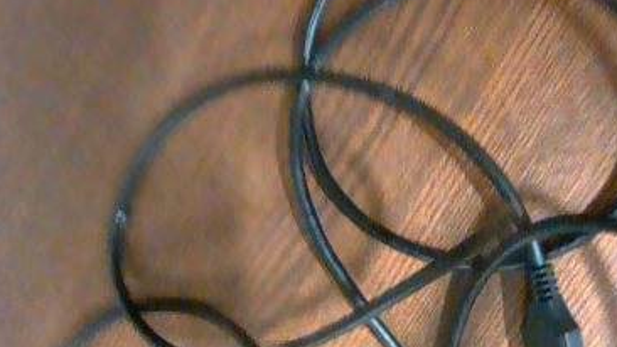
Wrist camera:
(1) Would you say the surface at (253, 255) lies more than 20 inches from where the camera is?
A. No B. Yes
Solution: A
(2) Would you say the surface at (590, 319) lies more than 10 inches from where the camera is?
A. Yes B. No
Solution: B
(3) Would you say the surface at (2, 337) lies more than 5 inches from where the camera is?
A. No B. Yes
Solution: B
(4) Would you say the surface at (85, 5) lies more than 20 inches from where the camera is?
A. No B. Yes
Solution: A
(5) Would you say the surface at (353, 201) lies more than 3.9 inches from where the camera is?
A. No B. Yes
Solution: B
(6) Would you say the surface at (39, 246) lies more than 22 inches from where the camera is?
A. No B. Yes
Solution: A
